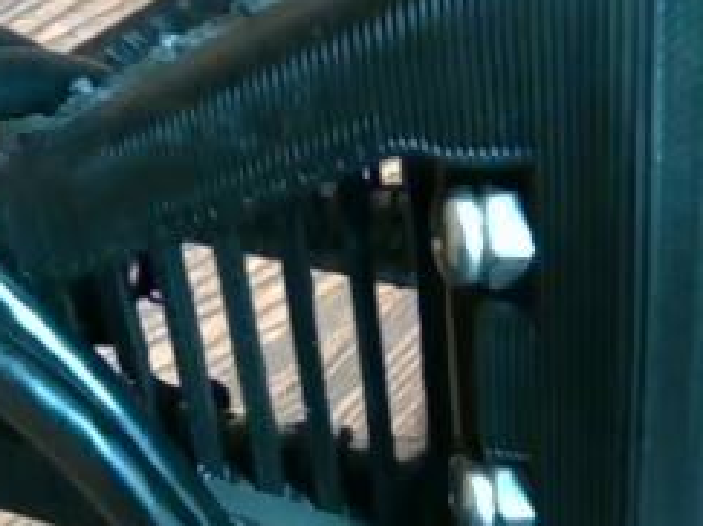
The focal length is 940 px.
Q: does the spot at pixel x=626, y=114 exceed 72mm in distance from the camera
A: no
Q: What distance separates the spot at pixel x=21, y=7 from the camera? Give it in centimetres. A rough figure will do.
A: 35cm
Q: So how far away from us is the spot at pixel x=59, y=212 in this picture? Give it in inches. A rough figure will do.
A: 3in
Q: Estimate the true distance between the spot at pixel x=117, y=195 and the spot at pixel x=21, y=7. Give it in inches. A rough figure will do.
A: 13in
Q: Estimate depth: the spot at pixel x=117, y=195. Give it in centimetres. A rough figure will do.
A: 6cm
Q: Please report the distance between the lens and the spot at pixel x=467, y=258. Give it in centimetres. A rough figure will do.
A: 6cm
